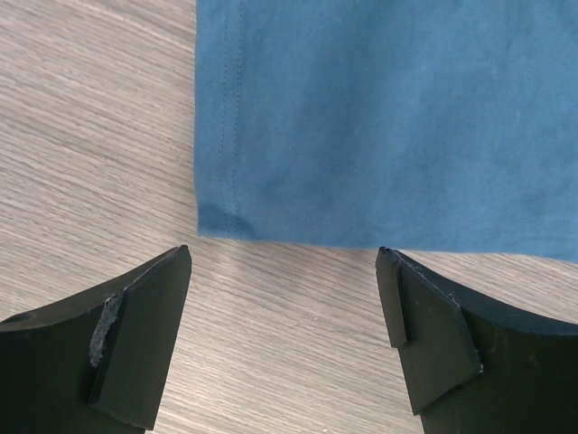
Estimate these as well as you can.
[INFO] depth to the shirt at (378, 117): 15.6 centimeters.
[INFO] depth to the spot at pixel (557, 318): 18.1 centimeters.
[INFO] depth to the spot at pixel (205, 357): 19.7 centimeters.
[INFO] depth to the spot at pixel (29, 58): 15.7 centimeters.
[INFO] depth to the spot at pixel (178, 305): 13.5 centimeters.
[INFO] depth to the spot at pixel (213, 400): 20.5 centimeters.
